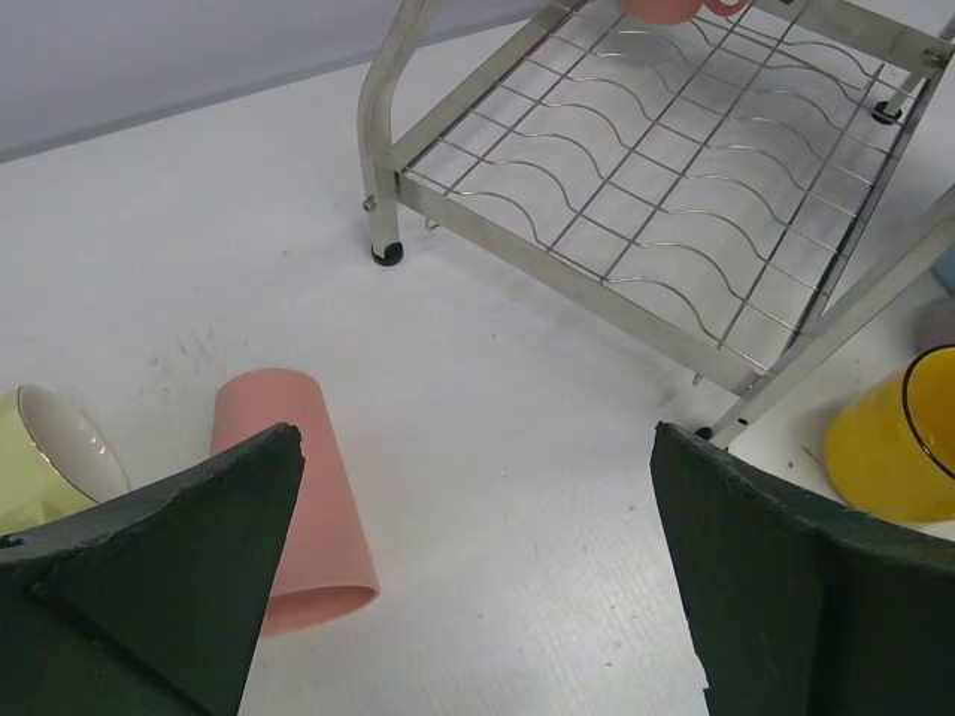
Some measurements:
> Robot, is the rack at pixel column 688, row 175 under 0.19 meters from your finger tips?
No.
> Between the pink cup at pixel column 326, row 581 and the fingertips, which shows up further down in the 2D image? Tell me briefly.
In the 2D image, the pink cup at pixel column 326, row 581 appears further down.
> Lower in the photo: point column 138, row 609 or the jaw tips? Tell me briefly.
Point column 138, row 609 is lower in the photo.
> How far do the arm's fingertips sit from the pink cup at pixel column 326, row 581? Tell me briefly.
I estimate 0.157 meters.
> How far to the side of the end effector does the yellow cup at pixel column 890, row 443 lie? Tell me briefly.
0.220 meters to the right.
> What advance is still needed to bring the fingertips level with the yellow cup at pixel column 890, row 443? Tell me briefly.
Around 0.087 meters forward.
